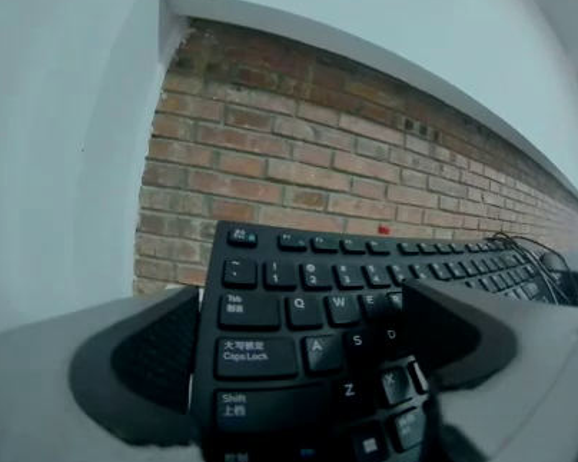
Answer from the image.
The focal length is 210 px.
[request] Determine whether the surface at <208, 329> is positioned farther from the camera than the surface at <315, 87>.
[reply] nope
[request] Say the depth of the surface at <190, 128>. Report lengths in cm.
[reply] around 45.5 cm
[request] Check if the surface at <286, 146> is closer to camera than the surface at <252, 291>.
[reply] nope
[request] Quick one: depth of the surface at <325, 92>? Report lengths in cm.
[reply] around 49.9 cm
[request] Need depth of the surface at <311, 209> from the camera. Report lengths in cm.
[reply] around 56.1 cm
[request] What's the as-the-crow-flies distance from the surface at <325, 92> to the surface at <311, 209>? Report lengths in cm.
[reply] around 32.4 cm
